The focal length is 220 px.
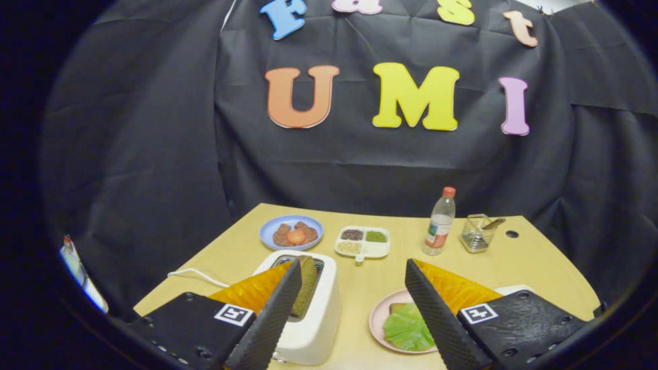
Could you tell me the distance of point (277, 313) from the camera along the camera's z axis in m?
0.091

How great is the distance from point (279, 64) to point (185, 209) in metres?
0.816

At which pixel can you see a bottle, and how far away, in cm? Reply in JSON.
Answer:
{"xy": [440, 224], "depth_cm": 50.2}

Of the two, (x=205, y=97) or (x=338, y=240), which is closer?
(x=338, y=240)

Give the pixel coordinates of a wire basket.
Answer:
(476,233)

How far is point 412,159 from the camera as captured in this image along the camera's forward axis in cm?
82.7

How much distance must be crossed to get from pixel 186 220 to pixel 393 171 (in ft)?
3.057

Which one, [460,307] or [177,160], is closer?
[460,307]

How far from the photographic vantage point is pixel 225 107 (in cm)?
82.0

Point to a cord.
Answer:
[208, 279]

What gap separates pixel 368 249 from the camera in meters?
0.582

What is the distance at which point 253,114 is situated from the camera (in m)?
0.847

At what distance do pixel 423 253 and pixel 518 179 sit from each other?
696 mm

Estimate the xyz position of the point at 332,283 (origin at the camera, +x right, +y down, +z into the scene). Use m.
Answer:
(-0.001, 0.164, 0.281)

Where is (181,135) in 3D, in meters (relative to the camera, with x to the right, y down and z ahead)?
(-0.614, -0.211, 0.695)

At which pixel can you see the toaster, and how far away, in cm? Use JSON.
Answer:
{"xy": [310, 318], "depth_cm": 20.9}

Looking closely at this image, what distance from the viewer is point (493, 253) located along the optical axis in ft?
1.608

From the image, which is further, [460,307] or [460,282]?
[460,282]

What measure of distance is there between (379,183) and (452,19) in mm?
961

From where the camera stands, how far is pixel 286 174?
0.924 meters

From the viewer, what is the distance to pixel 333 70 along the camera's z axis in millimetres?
757

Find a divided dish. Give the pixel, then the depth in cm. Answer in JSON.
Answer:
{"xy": [362, 243], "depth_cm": 61.4}

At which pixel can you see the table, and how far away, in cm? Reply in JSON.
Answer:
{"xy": [527, 258], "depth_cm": 40.9}
